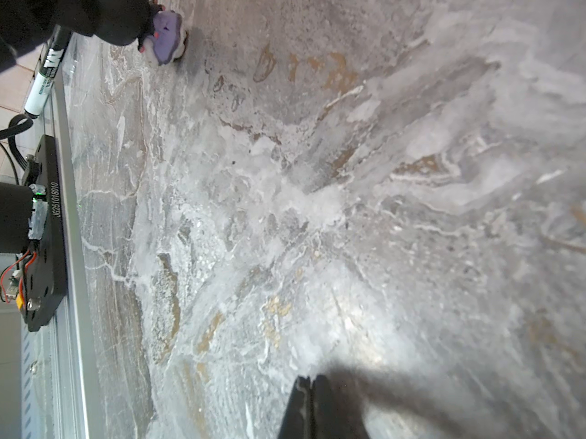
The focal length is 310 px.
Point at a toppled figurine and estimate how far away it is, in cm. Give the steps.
Position in the image: (163, 42)
Edge pixels: (145, 29), (187, 41)
Size in the image = √((187 - 145)² + (41 - 29)²) = 44 px
Physical size ≈ 2.5 cm
Depth = focal length × physical size / size in the image = 310 × 2.5 / 44 = 17.6 cm
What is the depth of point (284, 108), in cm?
12.5
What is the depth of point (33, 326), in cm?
27.1
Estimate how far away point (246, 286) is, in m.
0.125
